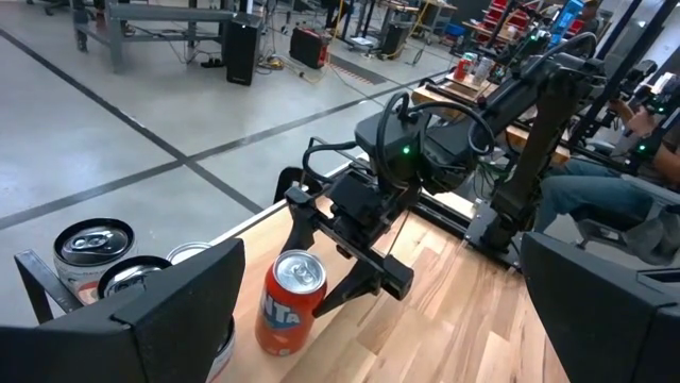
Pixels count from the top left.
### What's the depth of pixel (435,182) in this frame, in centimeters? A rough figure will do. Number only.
42

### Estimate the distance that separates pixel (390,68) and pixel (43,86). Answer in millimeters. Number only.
4173

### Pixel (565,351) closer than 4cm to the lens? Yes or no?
no

